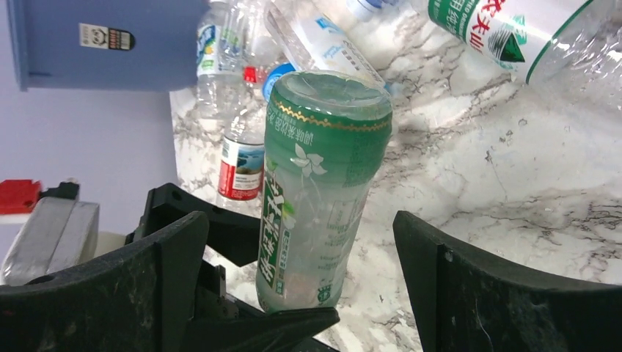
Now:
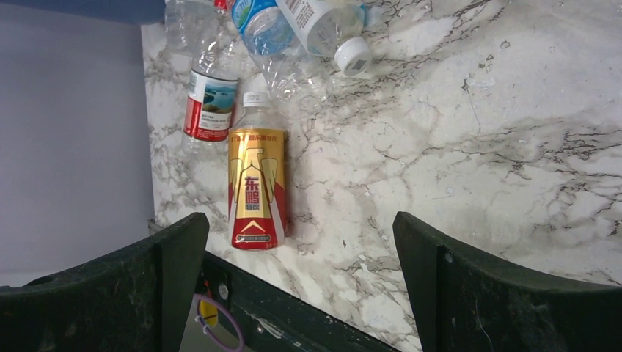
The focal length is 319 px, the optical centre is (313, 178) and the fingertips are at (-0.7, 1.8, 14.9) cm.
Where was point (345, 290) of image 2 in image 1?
[385, 343]
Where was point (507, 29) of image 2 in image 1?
[523, 109]
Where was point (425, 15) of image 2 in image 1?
[445, 93]
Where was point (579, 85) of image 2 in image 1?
[597, 161]
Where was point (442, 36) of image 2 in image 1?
[462, 112]
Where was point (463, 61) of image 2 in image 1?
[484, 135]
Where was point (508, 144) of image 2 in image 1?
[535, 212]
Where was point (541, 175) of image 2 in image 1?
[571, 242]
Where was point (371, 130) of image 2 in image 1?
[400, 193]
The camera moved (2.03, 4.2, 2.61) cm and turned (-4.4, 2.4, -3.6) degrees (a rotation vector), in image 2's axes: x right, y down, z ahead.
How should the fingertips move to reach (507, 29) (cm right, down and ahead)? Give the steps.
In image 1: (523, 109)
Lens distortion: small
Corrected for the turn = (523, 109) rotated by (4.4, -2.4, 3.6) degrees = (512, 98)
Parallax in y = 98 - 29 = 69 px
Pixels from centre = 98 - 178 = -80 px
Depth = (focal length · move down - pixels from centre · move ahead) / parallax = (319 · 4.2 - (-80) · 2.61) / 69 = (1339.8 - (-208.8)) / 69 = 1548.6 / 69 = 22.4 cm
Right of the camera ≈ 13.8 cm
Down from the camera ≈ -10.6 cm
Offset = (right, down, depth) - fingertips = (13.8, -10.6, 22.4) - (-0.7, 1.8, 14.9) = (14.5, -12.4, 7.5) cm
Would closing now pinch that exact spot? no
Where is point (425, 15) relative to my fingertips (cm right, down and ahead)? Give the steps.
In image 1: (445, 93)
Lens distortion: small
Corrected for the turn = (445, 93) rotated by (4.4, -2.4, 3.6) degrees = (438, 76)
Parallax in y = 76 - 15 = 61 px
Pixels from centre = 76 - 178 = -102 px
Depth = (focal length · move down - pixels from centre · move ahead) / parallax = (319 · 4.2 - (-102) · 2.61) / 61 = (1339.8 - (-266.22)) / 61 = 1606.02 / 61 = 26.3 cm
Right of the camera ≈ 9.4 cm
Down from the camera ≈ -13.5 cm
Offset = (right, down, depth) - fingertips = (9.4, -13.5, 26.3) - (-0.7, 1.8, 14.9) = (10.1, -15.3, 11.4) cm
Would closing now pinch that exact spot? no
